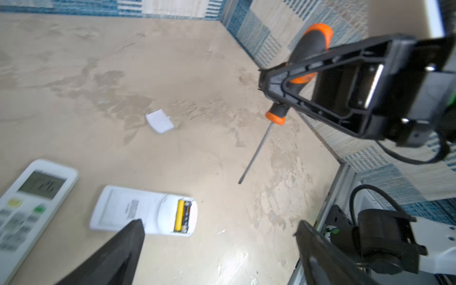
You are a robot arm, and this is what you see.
Is the small white plastic cover at (157, 119) more or less of a hazard to an arm working on the right side of the view than to one on the left? -> less
Would pushing the white remote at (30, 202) to the right, as seen from the camera, move it toward the yellow battery at (179, 215)? -> yes
If a text caption were centered exactly between the white remote and the yellow battery at (179, 215), on which side of the caption would the yellow battery at (179, 215) be: left or right? -> right
If this image were projected onto a see-through screen, is the small white plastic cover at (157, 119) on the right or left for viewers on the projector's side? -> left
